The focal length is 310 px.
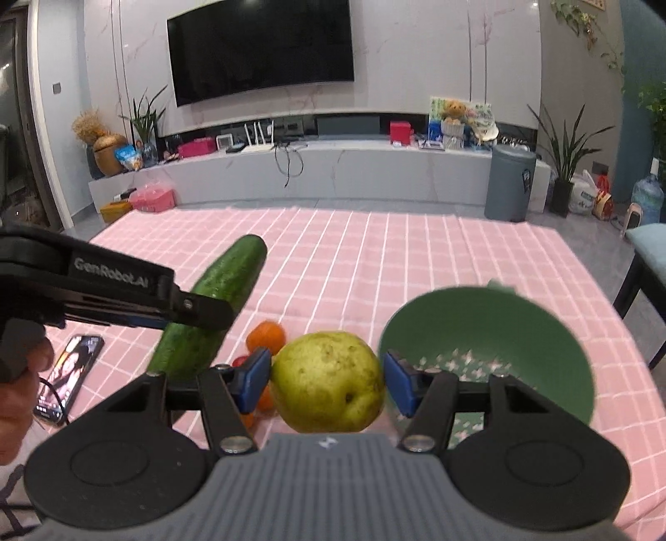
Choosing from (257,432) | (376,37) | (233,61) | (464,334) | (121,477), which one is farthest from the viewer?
(233,61)

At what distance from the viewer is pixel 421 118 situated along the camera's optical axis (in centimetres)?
168.4

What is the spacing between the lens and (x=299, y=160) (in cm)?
170.3

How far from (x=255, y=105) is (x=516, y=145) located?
5.427 feet

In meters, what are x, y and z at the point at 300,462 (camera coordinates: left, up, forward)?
(0.005, -0.034, 0.051)

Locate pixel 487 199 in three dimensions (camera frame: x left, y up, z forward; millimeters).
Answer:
(-868, 447, 1517)

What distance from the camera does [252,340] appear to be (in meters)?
0.316

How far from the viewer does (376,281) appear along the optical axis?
0.441 meters

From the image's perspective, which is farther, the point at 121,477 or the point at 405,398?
the point at 405,398

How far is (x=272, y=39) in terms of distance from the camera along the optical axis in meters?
1.411

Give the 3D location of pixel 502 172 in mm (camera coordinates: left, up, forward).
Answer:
(-869, 547, 1325)

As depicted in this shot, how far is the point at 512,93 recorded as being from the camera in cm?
141.2

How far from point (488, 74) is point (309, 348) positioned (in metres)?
2.029

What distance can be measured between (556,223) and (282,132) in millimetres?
1820

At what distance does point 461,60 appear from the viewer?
137.5 cm

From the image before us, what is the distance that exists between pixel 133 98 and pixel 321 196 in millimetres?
1759

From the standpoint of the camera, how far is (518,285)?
16.04 inches

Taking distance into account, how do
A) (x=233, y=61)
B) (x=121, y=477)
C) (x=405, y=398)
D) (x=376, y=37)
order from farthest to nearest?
(x=233, y=61) > (x=376, y=37) > (x=405, y=398) > (x=121, y=477)

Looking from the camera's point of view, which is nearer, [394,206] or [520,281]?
[520,281]

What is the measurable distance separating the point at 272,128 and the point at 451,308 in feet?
6.182

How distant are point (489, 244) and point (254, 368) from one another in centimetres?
52.0

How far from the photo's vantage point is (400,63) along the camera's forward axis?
146.8 cm

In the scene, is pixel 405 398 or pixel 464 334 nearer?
pixel 405 398
